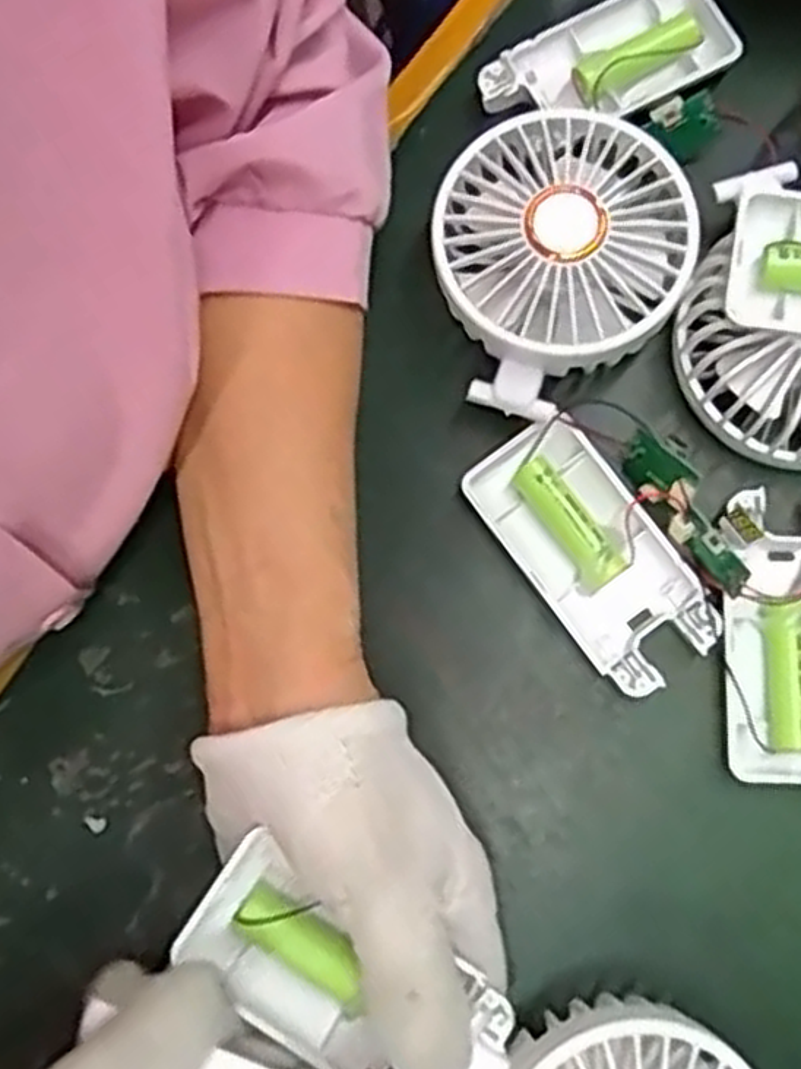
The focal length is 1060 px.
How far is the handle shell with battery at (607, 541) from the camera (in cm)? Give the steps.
Opposite edges: (486, 457), (662, 688)
Real size ≈ 10.0 cm
Size in pixels = √((662 - 486)² + (688 - 457)²) = 290 px
Distance = focal length · real size / size in pixels = 1060 · 10.0 / 290 = 36.6 cm
